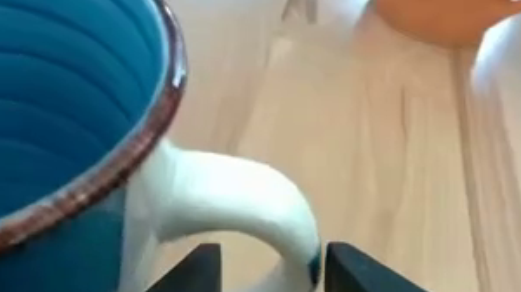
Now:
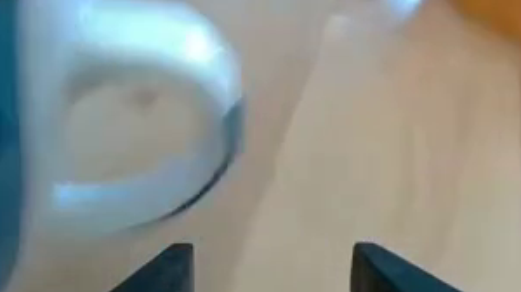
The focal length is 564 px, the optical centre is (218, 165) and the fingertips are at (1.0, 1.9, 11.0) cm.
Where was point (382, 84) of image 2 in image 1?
[326, 93]
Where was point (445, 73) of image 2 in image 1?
[383, 81]
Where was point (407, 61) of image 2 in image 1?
[348, 73]
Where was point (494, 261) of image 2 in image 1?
[440, 230]
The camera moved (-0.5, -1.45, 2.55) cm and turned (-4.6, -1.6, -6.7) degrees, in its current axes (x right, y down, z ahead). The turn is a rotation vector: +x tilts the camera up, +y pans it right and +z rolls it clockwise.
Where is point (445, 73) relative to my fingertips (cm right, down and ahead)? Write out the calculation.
In image 1: (383, 81)
Lens distortion: small
With the camera's turn undone = (383, 81) rotated by (4.6, 1.6, 6.7) degrees = (414, 55)
Disparity in x = 414 - 445 = -31 px
Pixels from centre = 414 - 218 = 196 px
Depth = (focal length * move right - pixels from centre * move ahead) / disparity = (564 * (-0.5) - 196 * 2.55) / (-31) = (-282 - 499.8) / (-31) = -781.8 / (-31) = 25.2 cm
Right of the camera = (x - centre x) * depth / focal length = (445 - 218) * 25.2 / 564 = 10.1 cm
Down from the camera = (y - centre y) * depth / focal length = (73 - 165) * 25.2 / 564 = -4.1 cm
From the fingertips = (right, down, depth) - fingertips = (10.1, -4.1, 25.2) - (1.0, 1.9, 11.0) = (9.1, -6.0, 14.2) cm
Would closing now pinch that exact spot? no
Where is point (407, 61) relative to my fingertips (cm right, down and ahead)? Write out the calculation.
In image 1: (348, 73)
Lens distortion: small
With the camera's turn undone = (348, 73) rotated by (4.6, 1.6, 6.7) degrees = (380, 42)
Disparity in x = 380 - 407 = -27 px
Pixels from centre = 380 - 218 = 162 px
Depth = (focal length * move right - pixels from centre * move ahead) / disparity = (564 * (-0.5) - 162 * 2.55) / (-27) = (-282 - 413.1) / (-27) = -695.1 / (-27) = 25.7 cm
Right of the camera = (x - centre x) * depth / focal length = (407 - 218) * 25.7 / 564 = 8.6 cm
Down from the camera = (y - centre y) * depth / focal length = (61 - 165) * 25.7 / 564 = -4.7 cm
From the fingertips = (right, down, depth) - fingertips = (8.6, -4.7, 25.7) - (1.0, 1.9, 11.0) = (7.6, -6.6, 14.7) cm
Would closing now pinch that exact spot? no
